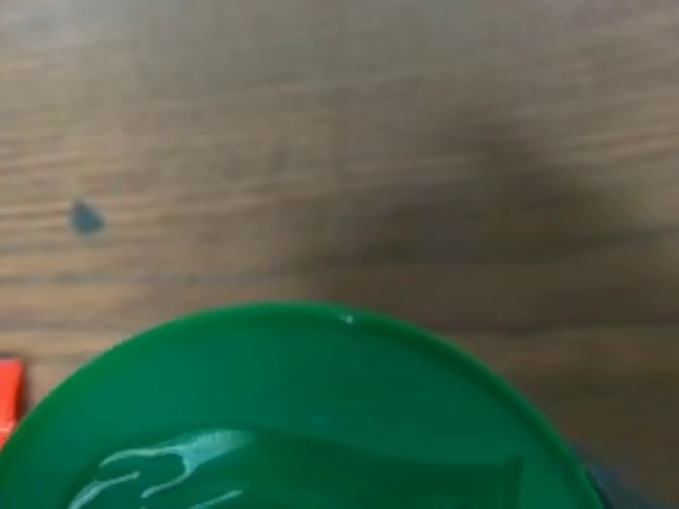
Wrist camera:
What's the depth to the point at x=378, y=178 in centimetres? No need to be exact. ~27 centimeters
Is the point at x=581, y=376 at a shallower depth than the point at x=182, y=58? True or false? true
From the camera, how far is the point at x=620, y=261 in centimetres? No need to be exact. ~25 centimeters
